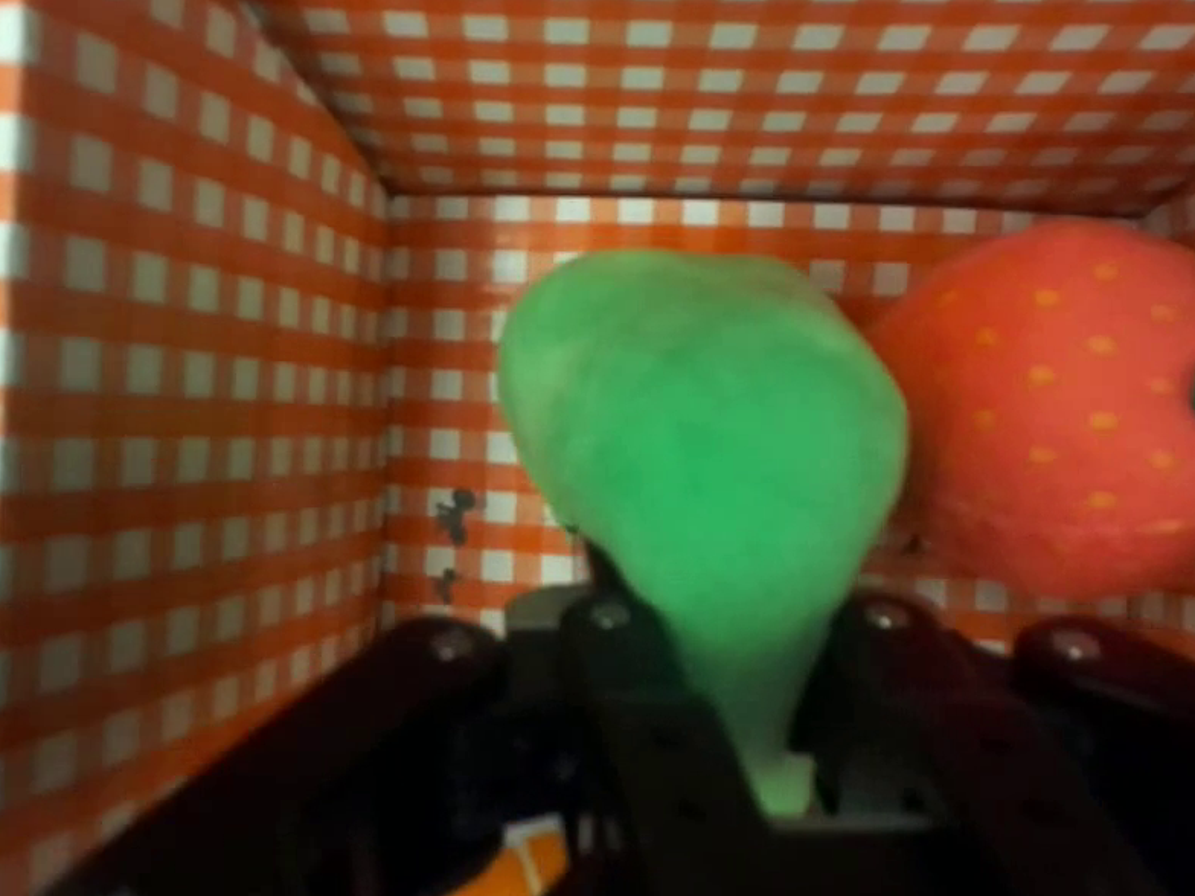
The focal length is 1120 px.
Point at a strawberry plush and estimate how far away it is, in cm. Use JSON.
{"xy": [1076, 422], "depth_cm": 14.4}
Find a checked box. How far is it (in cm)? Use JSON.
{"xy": [163, 485], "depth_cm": 13.6}
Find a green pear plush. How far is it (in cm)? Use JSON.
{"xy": [712, 406], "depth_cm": 13.1}
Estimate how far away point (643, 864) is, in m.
0.081
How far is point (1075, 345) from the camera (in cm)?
14.4
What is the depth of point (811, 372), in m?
0.131
